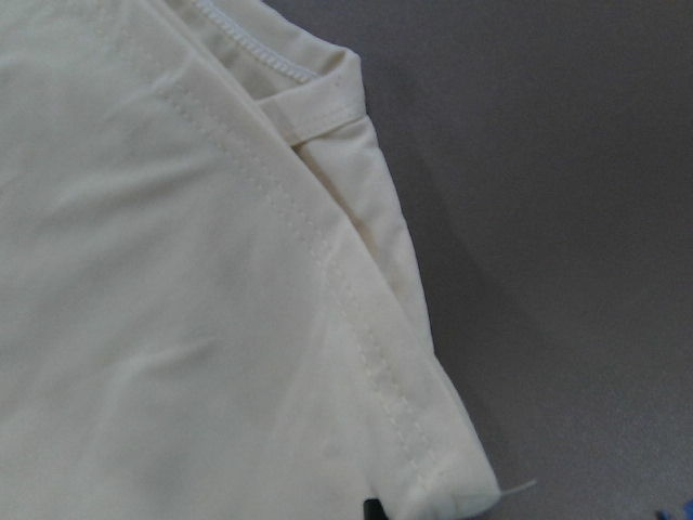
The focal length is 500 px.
1. Between the surface at 611,259 and the surface at 139,251, how far is it in cm? Just the number.
15.9
2. How much distance lies between the surface at 397,242 and the surface at 134,238, point to point in cm? Just the number.
8.7
3. Range to the surface at 305,109 in cm? Just the number.
16.7
4. How far off is the surface at 76,99 from whoever took this picture in cm? Just the number.
16.7
5. What's the camera's distance to the surface at 611,259 in cm? Just the number.
17.1
6. Find the depth of the surface at 397,242. In cm, please. Just the number.
16.7
7. The surface at 134,238 is how far from the camera in cm? Just the number.
16.6
8. How far is the surface at 104,421 from me, looking through this camera in cm? Just the number.
16.3
